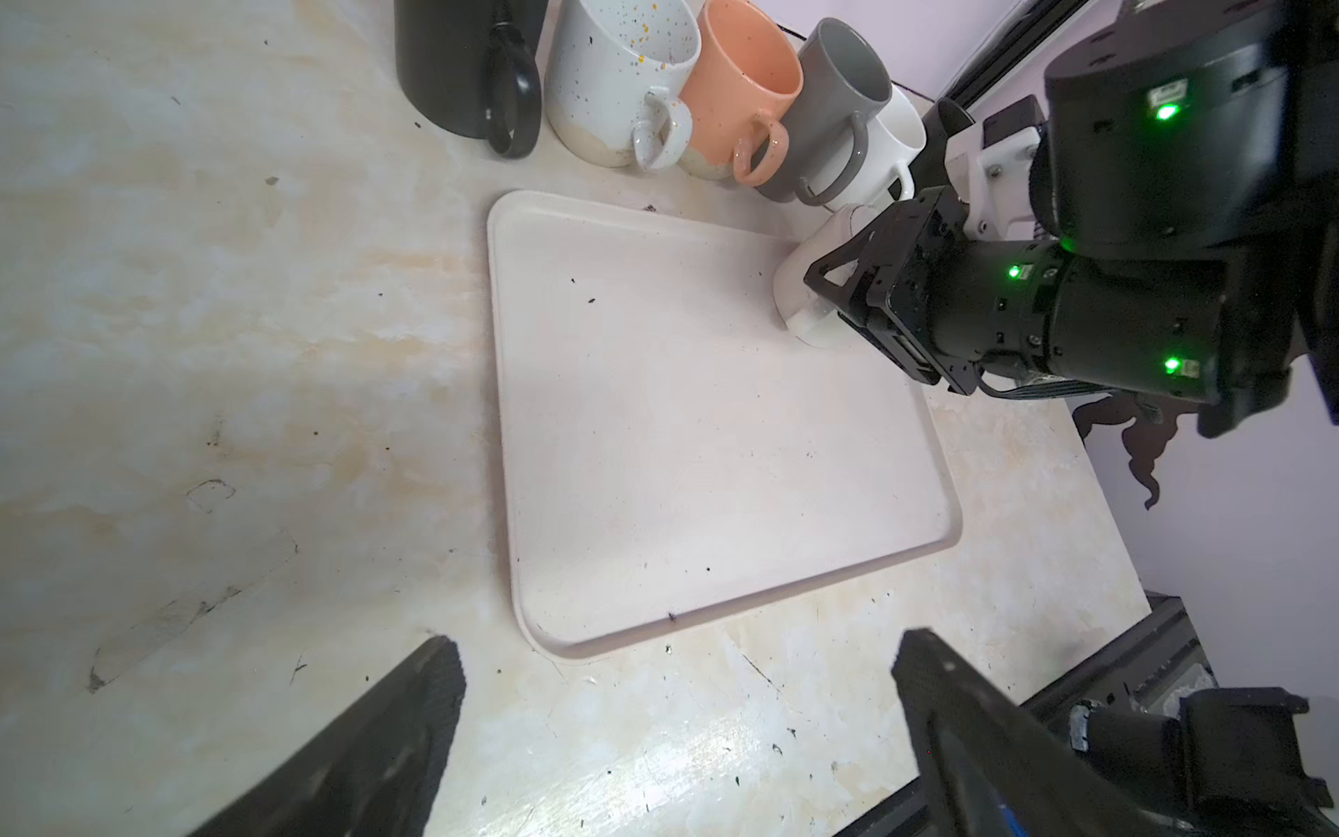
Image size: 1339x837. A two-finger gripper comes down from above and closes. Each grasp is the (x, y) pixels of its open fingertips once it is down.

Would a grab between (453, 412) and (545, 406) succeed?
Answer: Yes

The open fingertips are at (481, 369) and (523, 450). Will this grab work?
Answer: No

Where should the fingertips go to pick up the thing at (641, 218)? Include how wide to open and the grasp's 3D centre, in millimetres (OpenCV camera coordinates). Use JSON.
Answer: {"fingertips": [[462, 359], [531, 360]], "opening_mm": 38, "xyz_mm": [-105, -22, 274]}

